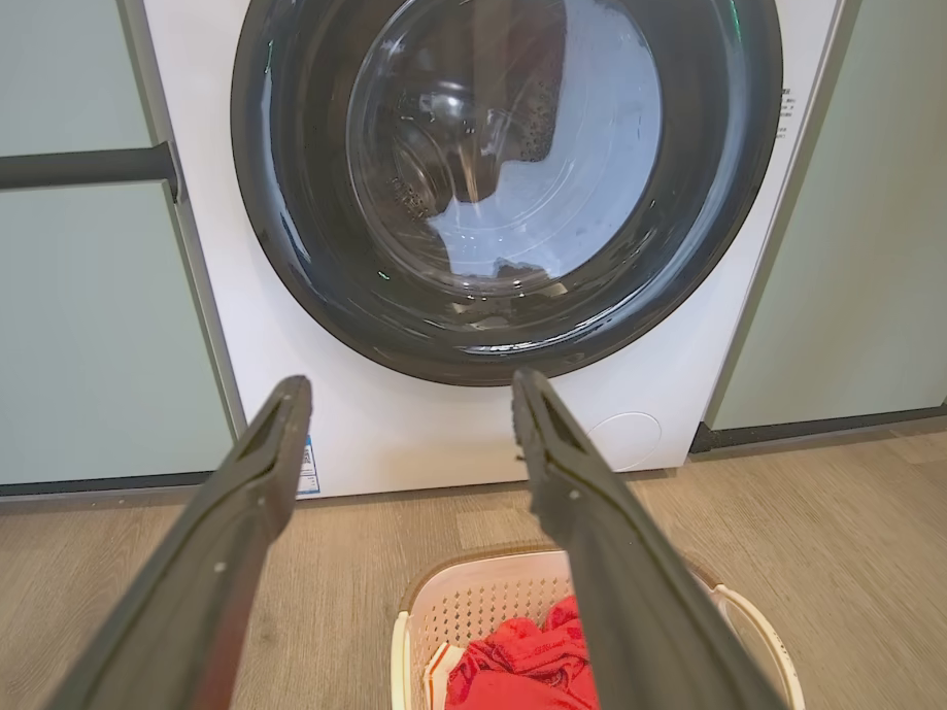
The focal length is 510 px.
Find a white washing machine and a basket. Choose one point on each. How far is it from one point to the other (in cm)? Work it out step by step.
White washing machine: at (489, 141), depth ≈ 49.4 cm
Basket: at (498, 584), depth ≈ 50.3 cm
Difference in the image plane ≈ 43.9 cm
Depth difference = 50.3 − 49.4 = 0.9 cm
Distance = √(difference in the image plane² + depth difference²) = √(43.9² + 0.9²) = 43.9 cm
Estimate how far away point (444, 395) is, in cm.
62.1
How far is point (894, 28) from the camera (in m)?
0.471
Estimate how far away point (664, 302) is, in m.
0.537
